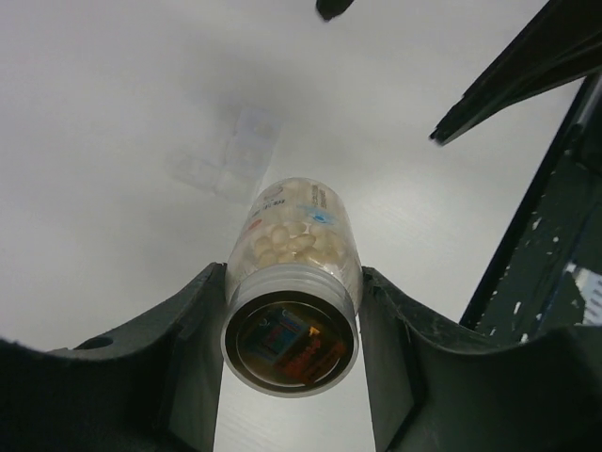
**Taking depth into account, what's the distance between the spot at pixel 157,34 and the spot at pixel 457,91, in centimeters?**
~31.5 centimeters.

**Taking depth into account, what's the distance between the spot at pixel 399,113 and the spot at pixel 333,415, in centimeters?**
~30.9 centimeters.

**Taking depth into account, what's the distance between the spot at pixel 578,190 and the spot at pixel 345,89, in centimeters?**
~28.4 centimeters.

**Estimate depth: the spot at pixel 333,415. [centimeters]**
~34.9 centimeters.

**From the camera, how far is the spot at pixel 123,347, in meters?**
~0.068 meters.

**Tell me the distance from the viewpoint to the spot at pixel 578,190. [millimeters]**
~407 millimeters.

